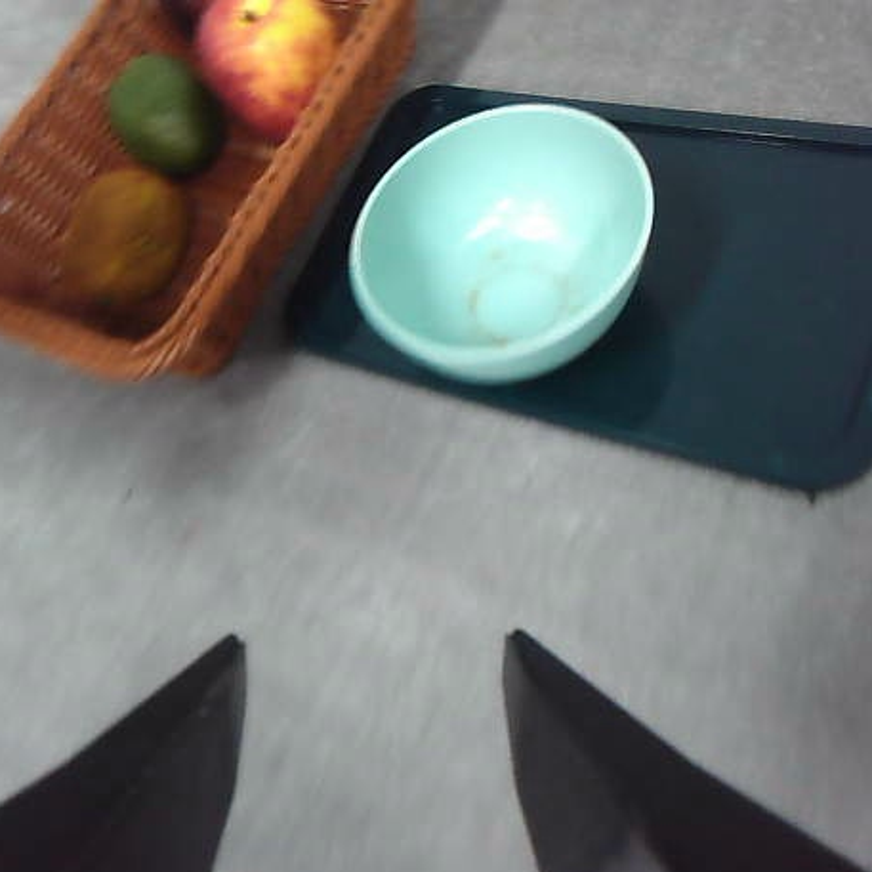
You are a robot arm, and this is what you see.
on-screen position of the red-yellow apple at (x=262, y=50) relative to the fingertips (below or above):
above
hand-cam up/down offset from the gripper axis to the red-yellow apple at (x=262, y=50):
up by 10 cm
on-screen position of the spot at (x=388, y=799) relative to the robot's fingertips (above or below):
below
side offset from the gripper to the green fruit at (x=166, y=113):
left by 11 cm
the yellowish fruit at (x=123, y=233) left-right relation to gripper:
left
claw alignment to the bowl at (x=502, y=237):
right by 6 cm / up by 2 cm
